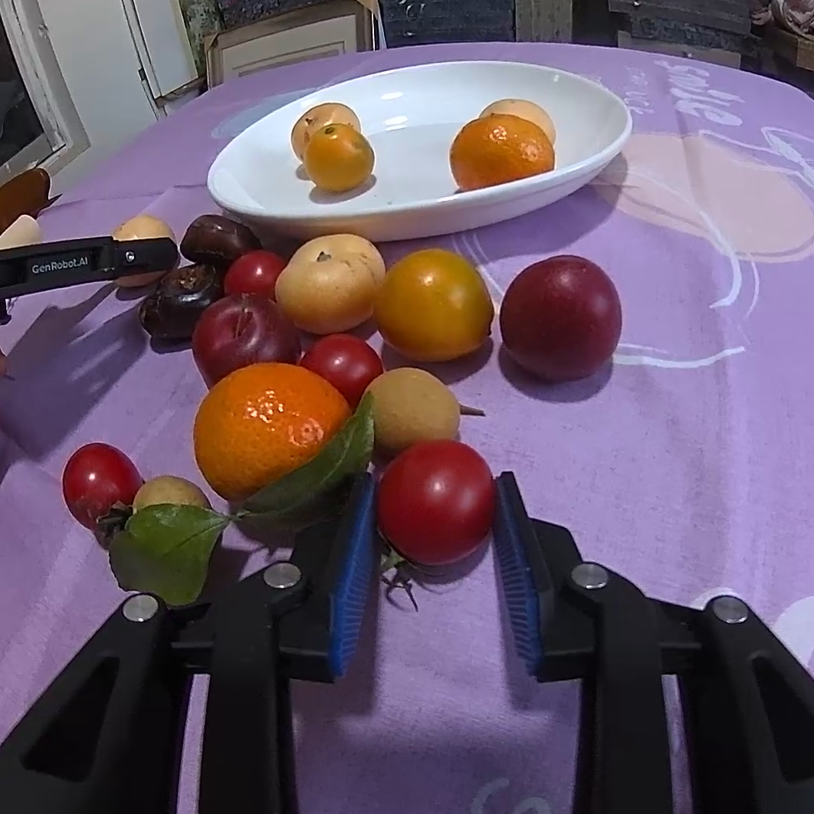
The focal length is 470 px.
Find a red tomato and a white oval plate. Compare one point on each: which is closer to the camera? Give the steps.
Red tomato: at (434, 494), depth: about 10.6 cm
White oval plate: at (412, 110), depth: about 32.8 cm
Compare the depths: 10.6 < 32.8
Closer: red tomato
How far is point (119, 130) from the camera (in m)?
1.11
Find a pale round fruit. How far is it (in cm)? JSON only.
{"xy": [323, 113], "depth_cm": 25.3}
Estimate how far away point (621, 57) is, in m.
0.47
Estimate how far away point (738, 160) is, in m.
0.26
